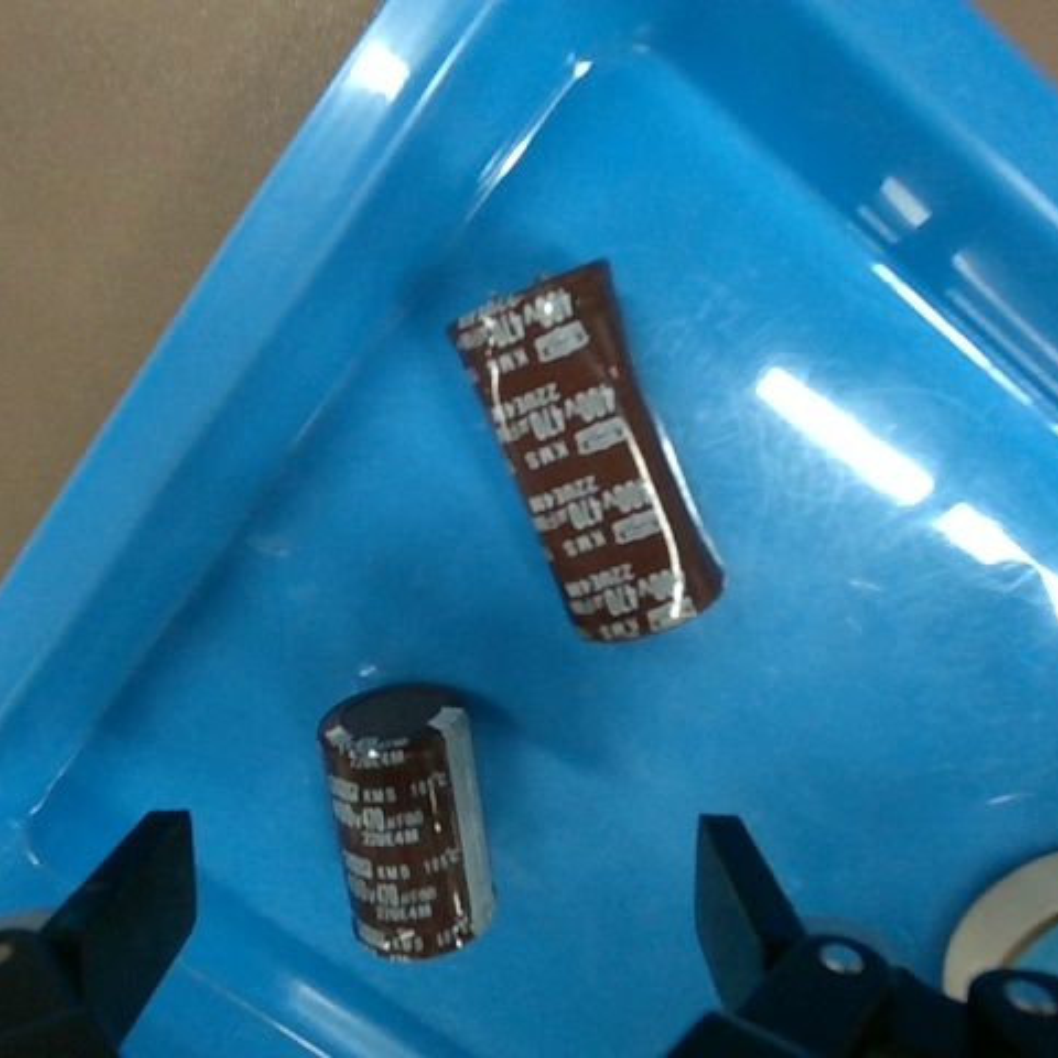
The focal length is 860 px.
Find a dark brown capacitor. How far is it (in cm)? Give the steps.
Location: (543, 351)
Edge pixels: (525, 292), (660, 630)
Span in the image = √((660 − 525)² + (630 − 292)²) = 364 px
Actual span ≈ 5.9 cm
Depth = focal length × actual span ÷ span in the image = 860 × 5.9 ÷ 364 = 13.9 cm
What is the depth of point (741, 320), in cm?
15.8
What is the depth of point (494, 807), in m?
0.187
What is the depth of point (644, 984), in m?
0.198
